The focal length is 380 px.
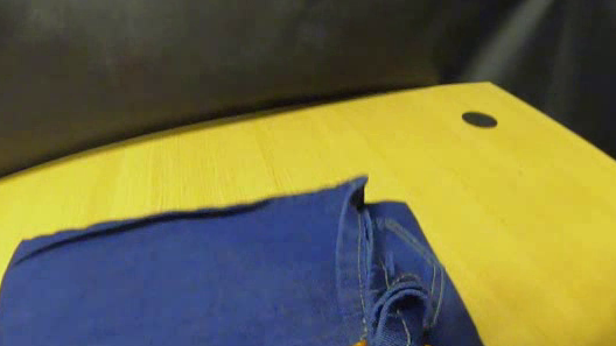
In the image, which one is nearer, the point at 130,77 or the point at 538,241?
the point at 538,241

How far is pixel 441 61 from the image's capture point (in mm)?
534

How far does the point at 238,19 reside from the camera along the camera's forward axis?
1.374ft

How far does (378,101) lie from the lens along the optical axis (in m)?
0.529

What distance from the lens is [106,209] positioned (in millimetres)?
387

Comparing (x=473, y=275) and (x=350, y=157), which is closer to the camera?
(x=473, y=275)

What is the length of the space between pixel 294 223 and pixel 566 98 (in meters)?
0.581

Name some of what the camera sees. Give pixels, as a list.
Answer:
- cuffs [398,325]

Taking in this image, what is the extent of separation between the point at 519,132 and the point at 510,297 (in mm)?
313

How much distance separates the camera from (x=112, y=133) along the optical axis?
1.540ft

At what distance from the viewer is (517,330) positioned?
223mm

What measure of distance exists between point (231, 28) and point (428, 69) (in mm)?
305

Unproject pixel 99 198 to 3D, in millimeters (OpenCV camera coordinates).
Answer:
(-256, 28, 401)

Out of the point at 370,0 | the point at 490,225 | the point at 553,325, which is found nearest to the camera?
the point at 553,325

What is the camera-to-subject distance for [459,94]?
21.74 inches

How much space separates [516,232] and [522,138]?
0.207m

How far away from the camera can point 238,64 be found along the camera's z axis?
458 mm

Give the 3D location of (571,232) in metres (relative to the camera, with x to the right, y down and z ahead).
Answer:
(0.263, 0.066, 0.303)
